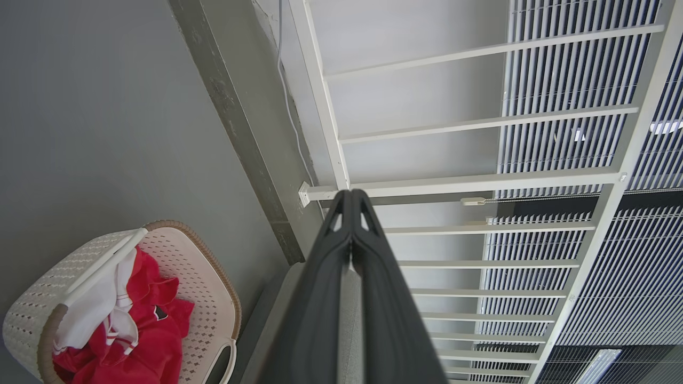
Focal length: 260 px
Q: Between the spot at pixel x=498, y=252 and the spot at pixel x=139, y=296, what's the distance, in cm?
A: 113.1 cm
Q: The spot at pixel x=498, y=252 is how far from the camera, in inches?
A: 40.1 in
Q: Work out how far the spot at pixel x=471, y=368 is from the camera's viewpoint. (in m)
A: 1.435 m
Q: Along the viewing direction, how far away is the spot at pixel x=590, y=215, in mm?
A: 869 mm
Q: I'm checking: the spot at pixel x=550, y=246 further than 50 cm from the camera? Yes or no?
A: yes
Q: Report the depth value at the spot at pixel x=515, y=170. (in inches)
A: 32.5 in
